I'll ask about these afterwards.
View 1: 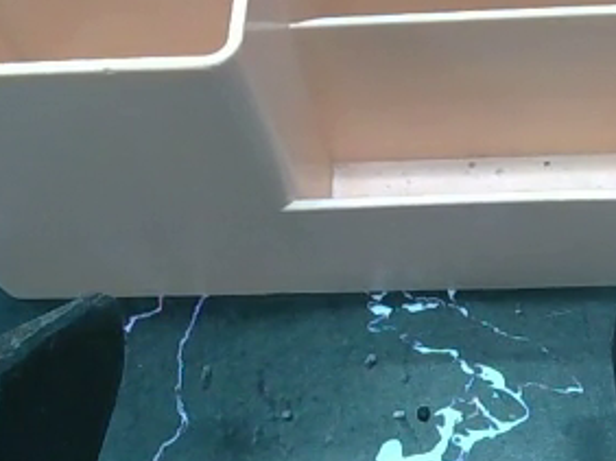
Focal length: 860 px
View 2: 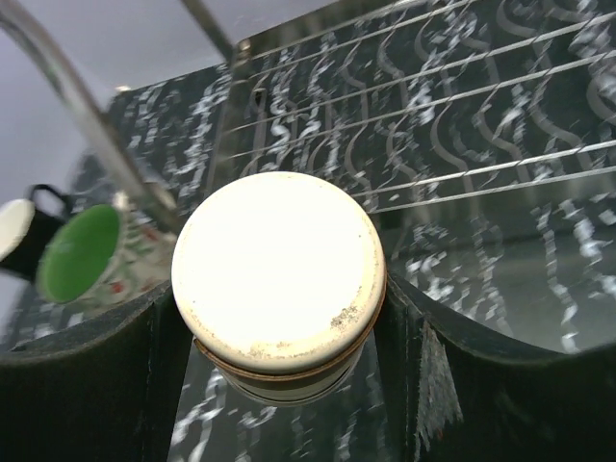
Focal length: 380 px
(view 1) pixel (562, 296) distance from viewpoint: 19.6 cm
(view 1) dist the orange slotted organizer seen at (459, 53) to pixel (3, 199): 9.5 cm
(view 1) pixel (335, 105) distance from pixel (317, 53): 1.8 cm
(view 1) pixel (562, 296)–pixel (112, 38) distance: 12.9 cm
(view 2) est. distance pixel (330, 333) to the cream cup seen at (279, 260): 2.6 cm
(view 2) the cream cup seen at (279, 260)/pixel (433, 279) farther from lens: pixel (433, 279)
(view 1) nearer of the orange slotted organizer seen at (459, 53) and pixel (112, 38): the orange slotted organizer seen at (459, 53)
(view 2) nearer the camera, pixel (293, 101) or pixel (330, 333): pixel (330, 333)
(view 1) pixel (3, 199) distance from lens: 17.7 cm
